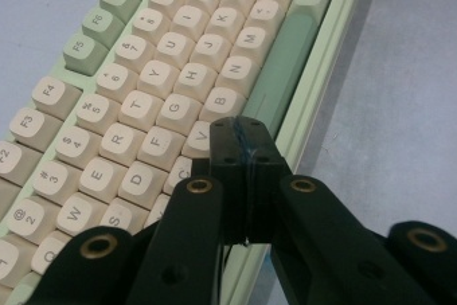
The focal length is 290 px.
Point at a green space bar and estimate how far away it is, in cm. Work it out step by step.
Pixel: (278, 77)
Opposite edges: (265, 64), (297, 78)
Span in the image = √((297 − 265)² + (78 − 64)²) = 35 px
True span ≈ 1.6 cm
Depth = focal length × true span ÷ span in the image = 290 × 1.6 ÷ 35 = 13.3 cm
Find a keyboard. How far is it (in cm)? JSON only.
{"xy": [168, 65], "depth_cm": 14.5}
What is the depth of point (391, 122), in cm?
14.4
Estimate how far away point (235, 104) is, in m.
0.131
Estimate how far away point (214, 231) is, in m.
0.063
